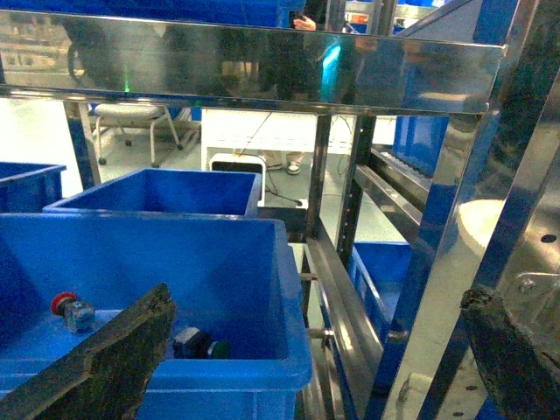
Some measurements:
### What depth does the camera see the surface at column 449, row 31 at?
312 mm

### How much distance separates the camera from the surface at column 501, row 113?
211 mm

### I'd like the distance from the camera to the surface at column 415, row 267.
294 mm

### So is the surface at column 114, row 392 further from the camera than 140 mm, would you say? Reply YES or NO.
NO

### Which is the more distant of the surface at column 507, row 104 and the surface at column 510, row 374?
the surface at column 507, row 104

